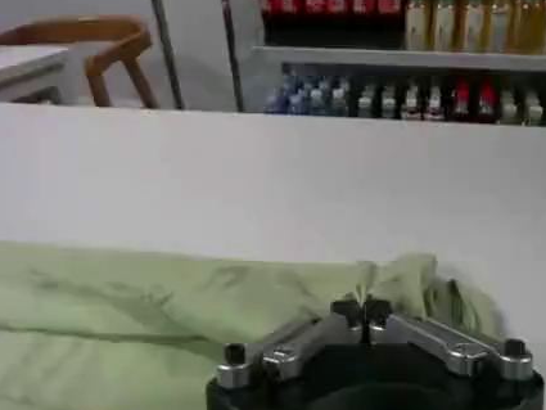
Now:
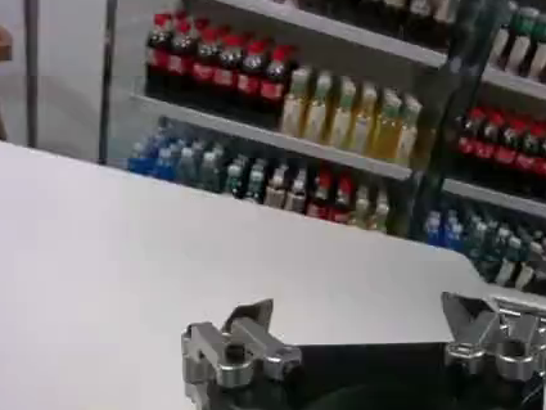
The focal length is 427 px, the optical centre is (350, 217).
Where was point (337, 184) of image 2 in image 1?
[477, 94]
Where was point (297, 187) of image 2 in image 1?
[433, 106]
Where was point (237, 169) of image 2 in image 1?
[367, 100]
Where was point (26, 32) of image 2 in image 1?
[156, 15]
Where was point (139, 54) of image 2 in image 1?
[253, 3]
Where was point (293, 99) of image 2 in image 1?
[415, 7]
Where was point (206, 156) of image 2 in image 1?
[334, 93]
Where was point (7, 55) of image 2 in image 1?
[147, 41]
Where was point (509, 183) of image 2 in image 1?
out of view
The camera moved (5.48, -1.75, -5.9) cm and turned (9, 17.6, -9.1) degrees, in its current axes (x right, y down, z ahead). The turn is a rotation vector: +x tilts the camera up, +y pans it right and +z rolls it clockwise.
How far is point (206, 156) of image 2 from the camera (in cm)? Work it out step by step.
In image 1: (334, 93)
Lens distortion: small
Corrected for the turn = (334, 93) rotated by (-9, -17.6, 9.1) degrees = (215, 147)
Disparity in x = 215 - 206 = 9 px, too small to triangulate
Depth by eye: about 135.5 cm
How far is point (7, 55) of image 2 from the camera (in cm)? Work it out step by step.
In image 1: (147, 41)
Lens distortion: too large to triangulate
Depth by eye: about 136.6 cm
